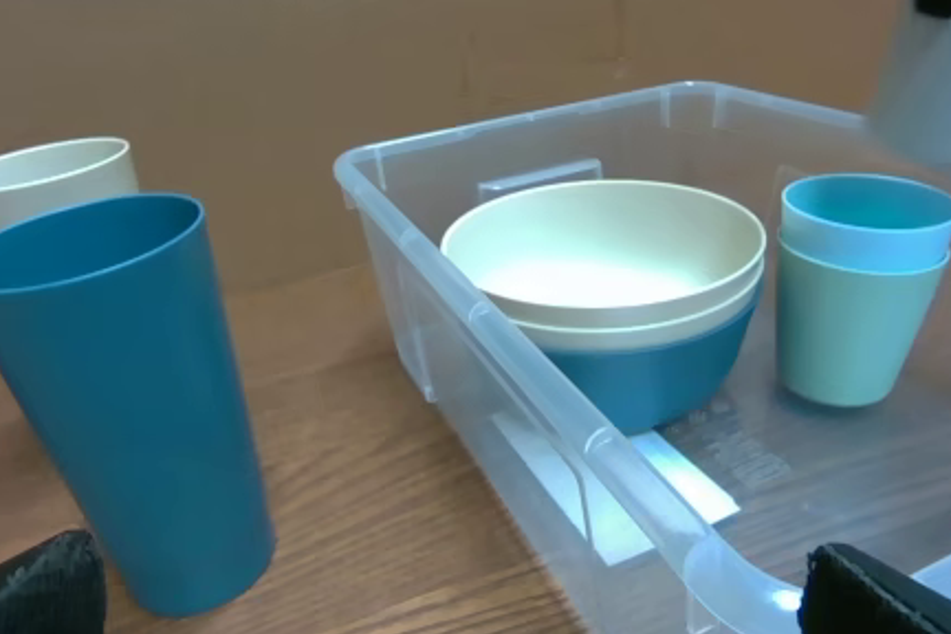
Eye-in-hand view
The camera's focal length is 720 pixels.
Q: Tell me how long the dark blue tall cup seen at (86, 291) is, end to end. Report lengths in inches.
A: Roughly 7.1 inches
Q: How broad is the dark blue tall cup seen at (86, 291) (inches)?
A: Roughly 3.0 inches
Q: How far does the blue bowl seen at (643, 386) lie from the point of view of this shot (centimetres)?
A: Roughly 34.0 centimetres
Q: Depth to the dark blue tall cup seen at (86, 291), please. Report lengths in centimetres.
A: Roughly 23.0 centimetres
